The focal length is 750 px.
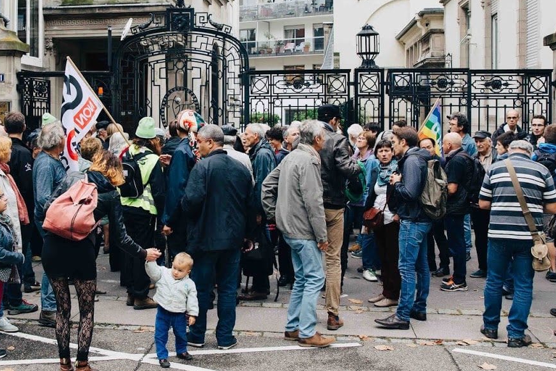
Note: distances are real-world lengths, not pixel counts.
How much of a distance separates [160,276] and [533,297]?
193 inches

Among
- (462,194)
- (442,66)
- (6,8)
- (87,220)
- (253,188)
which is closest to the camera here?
(87,220)

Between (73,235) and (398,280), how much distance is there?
13.3 ft

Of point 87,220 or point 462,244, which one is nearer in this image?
point 87,220

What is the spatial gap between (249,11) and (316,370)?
5678 cm

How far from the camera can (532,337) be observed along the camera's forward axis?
23.4 feet

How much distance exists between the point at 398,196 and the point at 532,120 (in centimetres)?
507

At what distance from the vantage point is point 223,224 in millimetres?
6395

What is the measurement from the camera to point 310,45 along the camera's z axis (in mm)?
58368

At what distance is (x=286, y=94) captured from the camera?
536 inches

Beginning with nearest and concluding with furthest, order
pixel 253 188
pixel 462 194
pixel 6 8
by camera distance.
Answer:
1. pixel 253 188
2. pixel 462 194
3. pixel 6 8

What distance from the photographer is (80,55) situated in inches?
774

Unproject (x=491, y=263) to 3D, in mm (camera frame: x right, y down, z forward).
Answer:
(1949, 712, 6958)

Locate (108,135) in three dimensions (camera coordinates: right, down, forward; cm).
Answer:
(-276, -81, 1200)

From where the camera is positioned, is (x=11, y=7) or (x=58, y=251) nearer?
(x=58, y=251)

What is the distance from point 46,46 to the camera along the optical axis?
1722 cm

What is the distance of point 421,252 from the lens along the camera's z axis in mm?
7369

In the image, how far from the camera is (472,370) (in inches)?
242

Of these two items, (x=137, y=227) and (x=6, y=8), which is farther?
(x=6, y=8)

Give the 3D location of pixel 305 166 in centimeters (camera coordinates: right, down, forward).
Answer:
(24, -17, 655)

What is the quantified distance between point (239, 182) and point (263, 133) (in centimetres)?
298

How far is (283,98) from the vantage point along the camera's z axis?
13.5 meters

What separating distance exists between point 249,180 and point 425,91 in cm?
767
